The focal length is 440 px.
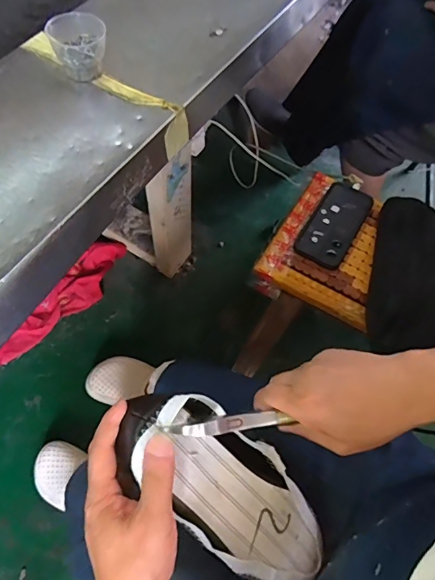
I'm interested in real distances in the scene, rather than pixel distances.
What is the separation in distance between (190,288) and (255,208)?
349 millimetres

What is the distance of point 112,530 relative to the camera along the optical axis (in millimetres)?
313

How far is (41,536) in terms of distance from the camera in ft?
2.98

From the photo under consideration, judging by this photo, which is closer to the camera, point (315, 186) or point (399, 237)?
point (399, 237)

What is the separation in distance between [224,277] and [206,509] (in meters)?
0.86

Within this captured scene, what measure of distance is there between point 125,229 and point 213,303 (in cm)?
30.5

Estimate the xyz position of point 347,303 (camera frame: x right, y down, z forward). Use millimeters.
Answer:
(200, 20, 674)

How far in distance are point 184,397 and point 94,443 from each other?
79 millimetres

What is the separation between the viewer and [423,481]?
43.2cm

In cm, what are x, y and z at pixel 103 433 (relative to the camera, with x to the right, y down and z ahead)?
(-9.2, 11.6, 35.3)

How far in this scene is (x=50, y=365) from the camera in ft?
3.57

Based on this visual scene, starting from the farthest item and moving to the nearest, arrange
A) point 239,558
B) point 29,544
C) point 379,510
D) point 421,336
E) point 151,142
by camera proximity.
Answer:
1. point 29,544
2. point 421,336
3. point 151,142
4. point 379,510
5. point 239,558

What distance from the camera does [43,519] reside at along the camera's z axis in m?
0.92

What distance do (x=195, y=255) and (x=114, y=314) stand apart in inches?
11.06

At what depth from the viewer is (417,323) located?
634mm

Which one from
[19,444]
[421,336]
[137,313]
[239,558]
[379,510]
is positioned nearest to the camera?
[239,558]

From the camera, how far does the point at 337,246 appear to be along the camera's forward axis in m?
0.72

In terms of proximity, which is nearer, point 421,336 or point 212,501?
point 212,501

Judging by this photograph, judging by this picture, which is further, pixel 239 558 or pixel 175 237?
pixel 175 237

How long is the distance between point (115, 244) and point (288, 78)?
88.7cm

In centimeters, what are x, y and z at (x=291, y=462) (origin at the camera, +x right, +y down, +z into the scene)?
(8.0, 18.7, 47.7)

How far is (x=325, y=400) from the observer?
345 mm

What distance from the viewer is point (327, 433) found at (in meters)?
0.35
